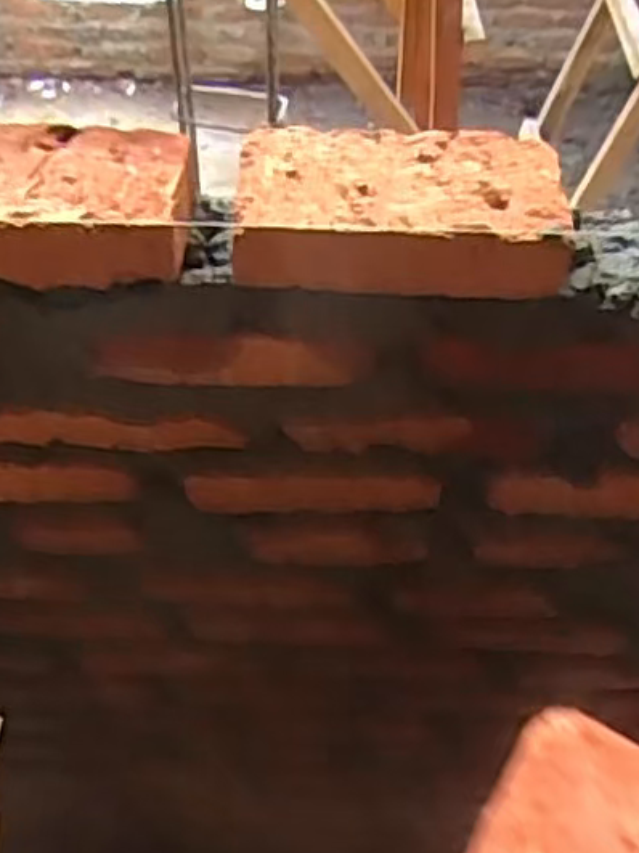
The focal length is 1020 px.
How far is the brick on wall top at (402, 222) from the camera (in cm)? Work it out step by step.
Edges: (234, 205), (574, 218)
True span ≈ 20.9 cm
Span in pixels = √((574 − 234)² + (218 − 205)²) = 340 px
Distance from the camera = focal length × true span / span in pixels = 1020 × 20.9 / 340 = 62.7 cm
